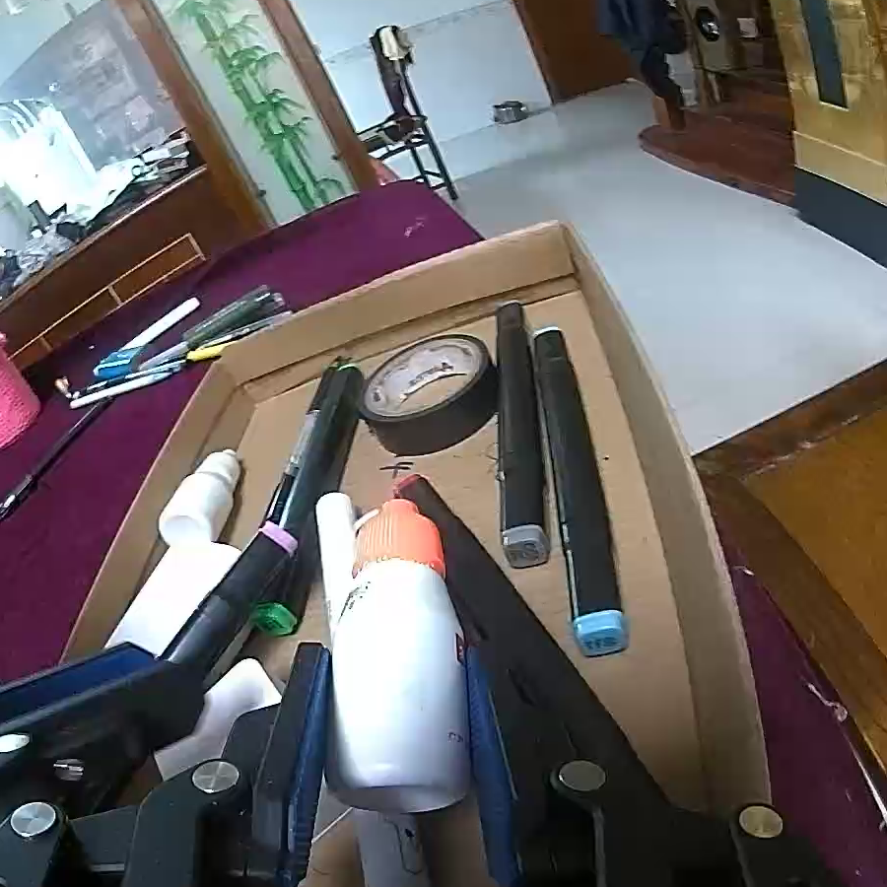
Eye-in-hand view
> How wide is the white glue bottle at (397, 730) from the gripper's point of view? Tell me briefly.
For the white glue bottle at (397, 730), the width is 0.025 meters.
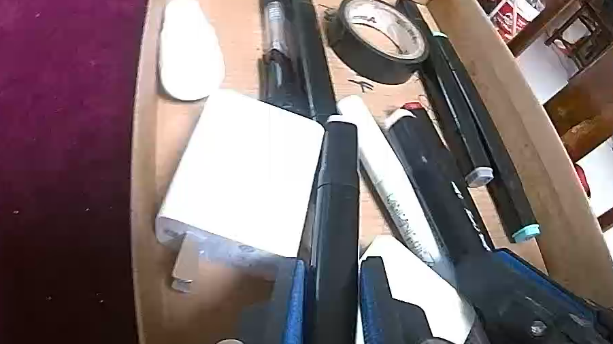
> How wide is the tape roll at (349, 24) from the gripper's point of view? Tell me briefly.
For the tape roll at (349, 24), the width is 0.055 meters.
